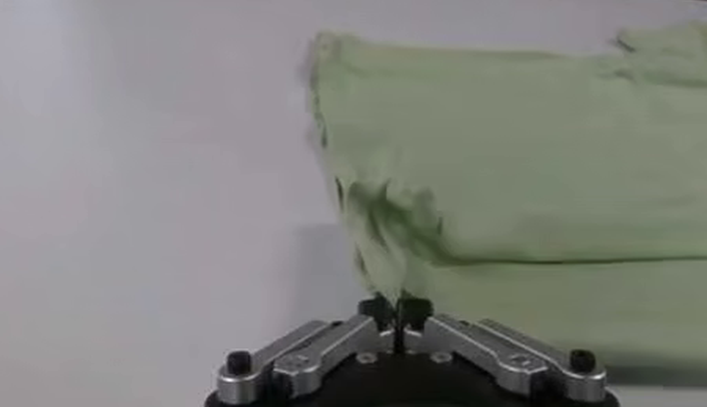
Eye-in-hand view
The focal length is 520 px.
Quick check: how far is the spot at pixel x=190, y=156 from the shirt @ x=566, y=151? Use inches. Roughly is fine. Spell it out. ten inches
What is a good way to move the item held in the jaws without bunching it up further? Lift gently and move slowly
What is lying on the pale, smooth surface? A green garment or cloth
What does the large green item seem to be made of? Soft fabric
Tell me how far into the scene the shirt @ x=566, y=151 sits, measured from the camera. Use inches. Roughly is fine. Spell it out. fifteen inches
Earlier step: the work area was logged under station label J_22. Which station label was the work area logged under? J_22
